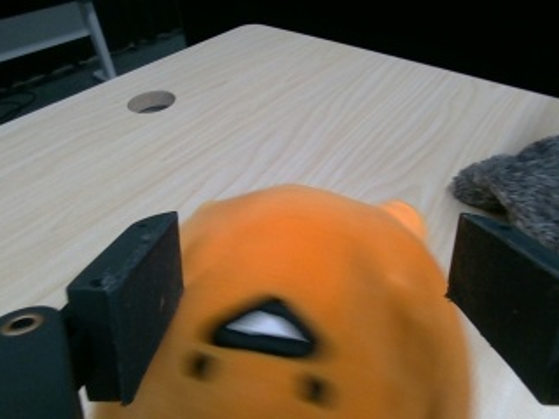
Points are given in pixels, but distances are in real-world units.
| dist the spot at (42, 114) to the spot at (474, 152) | 16.4 inches |
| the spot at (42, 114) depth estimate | 15.3 inches |
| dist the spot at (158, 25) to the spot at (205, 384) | 90.5 inches |
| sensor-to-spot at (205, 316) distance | 3.9 inches |
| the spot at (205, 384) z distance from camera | 3.6 inches |
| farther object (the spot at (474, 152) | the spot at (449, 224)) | the spot at (474, 152) |
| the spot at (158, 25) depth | 80.4 inches |
